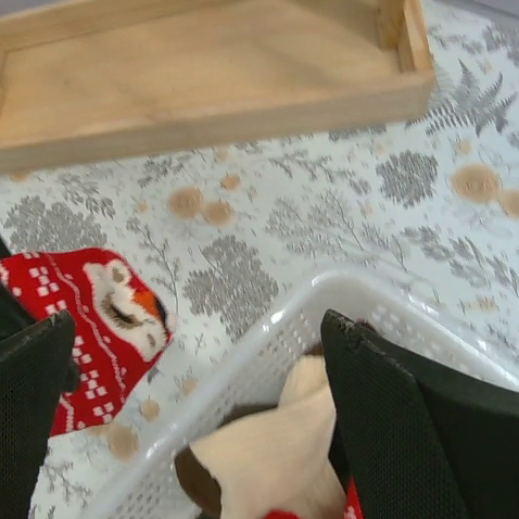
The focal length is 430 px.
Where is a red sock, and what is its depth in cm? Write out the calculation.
Location: (121, 319)
Opposite edges: (65, 253), (121, 407)
Apparent size = sqrt((121 - 65)^2 + (407 - 253)^2) = 164 px
Actual size ≈ 6.9 cm
Depth = focal length * actual size / apparent size = 430 * 6.9 / 164 = 18.1 cm
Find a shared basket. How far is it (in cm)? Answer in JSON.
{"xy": [146, 494], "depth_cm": 31.0}
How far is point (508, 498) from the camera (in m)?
0.06
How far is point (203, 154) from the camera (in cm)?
49.4
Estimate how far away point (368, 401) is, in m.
0.11
